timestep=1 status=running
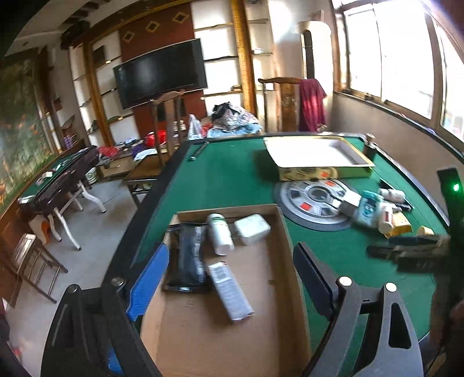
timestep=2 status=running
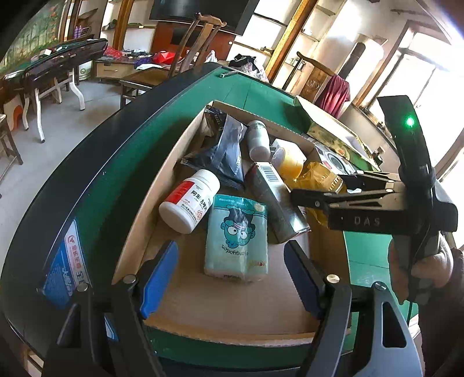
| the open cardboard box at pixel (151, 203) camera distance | 5.2 inches. |
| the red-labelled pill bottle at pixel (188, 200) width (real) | 1.3 inches. |
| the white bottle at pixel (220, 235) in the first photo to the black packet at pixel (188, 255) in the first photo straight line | 2.5 inches. |
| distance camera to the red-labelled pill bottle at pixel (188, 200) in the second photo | 5.4 inches. |
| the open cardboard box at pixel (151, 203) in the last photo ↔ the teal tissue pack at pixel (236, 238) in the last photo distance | 2.9 inches. |
